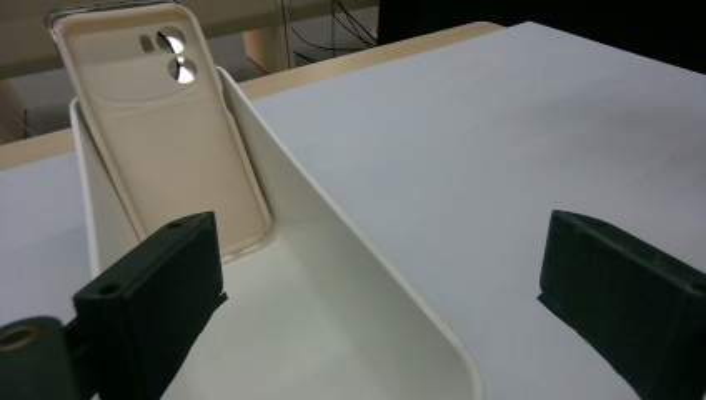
Kindly provide the distance between point (x=472, y=149) and point (x=114, y=19).
a: 30.2 cm b: 45.4 cm c: 13.4 cm d: 20.1 cm
a: 30.2 cm
Kindly provide the distance between point (x=438, y=22) and point (x=287, y=37).
a: 69.9 cm b: 35.1 cm
a: 69.9 cm
Kindly provide the distance between point (x=308, y=287) and point (x=563, y=277).
a: 17.1 cm b: 60.0 cm c: 39.5 cm d: 26.0 cm
a: 17.1 cm
Tell me whether point (x=438, y=22) is closer to the camera than point (x=114, y=19).
a: No b: Yes
a: No
Of the two, point (x=330, y=35) and point (x=308, y=287), which one is farther back?
a: point (x=308, y=287) b: point (x=330, y=35)
b: point (x=330, y=35)
Let me know the depth of point (x=287, y=37).
a: 168.6 cm b: 84.0 cm
a: 168.6 cm
